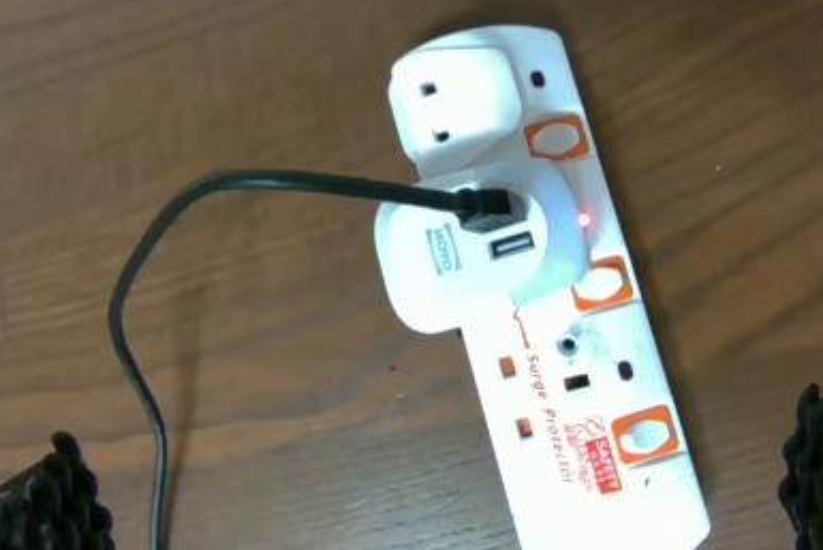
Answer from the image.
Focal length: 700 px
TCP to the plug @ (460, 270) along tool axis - 13 cm
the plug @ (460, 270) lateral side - right
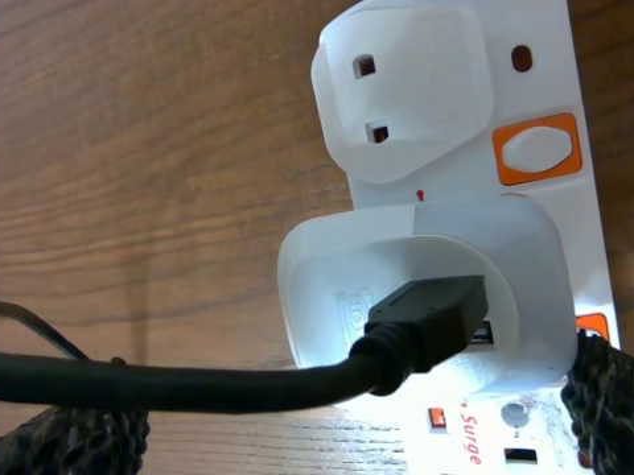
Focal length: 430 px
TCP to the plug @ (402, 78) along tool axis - 5 cm
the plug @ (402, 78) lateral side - right
